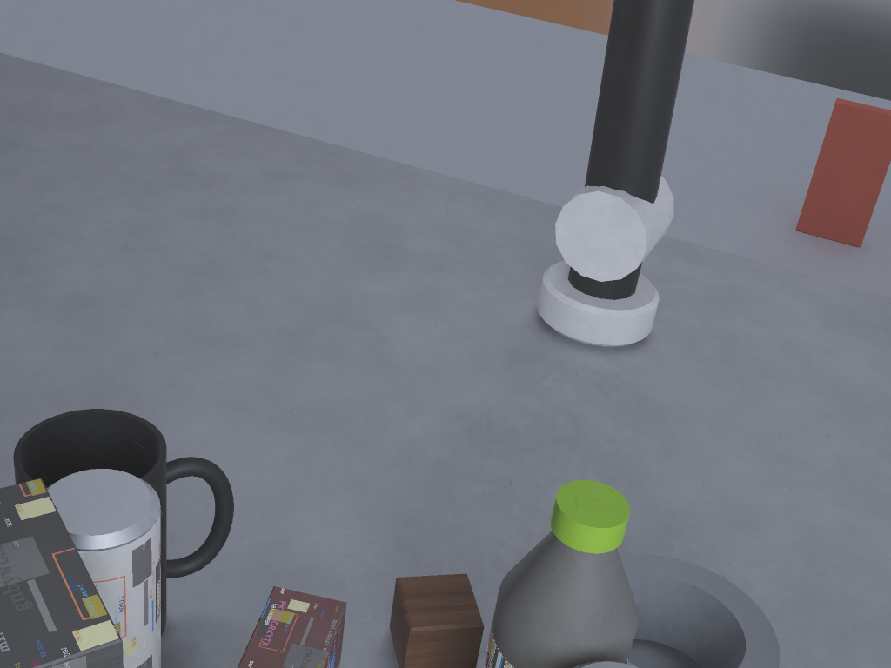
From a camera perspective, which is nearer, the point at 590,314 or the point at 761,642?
the point at 761,642

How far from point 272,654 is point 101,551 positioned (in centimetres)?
11.4

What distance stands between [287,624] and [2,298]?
445mm

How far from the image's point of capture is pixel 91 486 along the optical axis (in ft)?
1.625

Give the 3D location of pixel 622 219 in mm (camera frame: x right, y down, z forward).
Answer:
(137, -88, 873)

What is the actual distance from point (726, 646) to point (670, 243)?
0.579 m

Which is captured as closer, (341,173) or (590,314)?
(590,314)

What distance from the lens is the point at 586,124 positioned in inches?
148.19

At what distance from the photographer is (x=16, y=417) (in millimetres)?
749

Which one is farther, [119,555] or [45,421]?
[45,421]

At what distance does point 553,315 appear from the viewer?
0.932 metres

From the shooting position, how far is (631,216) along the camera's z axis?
869 mm

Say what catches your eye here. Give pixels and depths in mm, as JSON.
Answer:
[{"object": "bottle", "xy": [568, 589], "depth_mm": 452}]

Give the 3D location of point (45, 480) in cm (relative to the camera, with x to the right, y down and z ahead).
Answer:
(-20.4, 7.5, 57.7)

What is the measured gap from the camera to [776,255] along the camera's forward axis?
9.997ft

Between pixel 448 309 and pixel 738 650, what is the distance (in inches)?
16.85

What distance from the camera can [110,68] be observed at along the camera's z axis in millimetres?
3652

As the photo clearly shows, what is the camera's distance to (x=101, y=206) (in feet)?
3.389
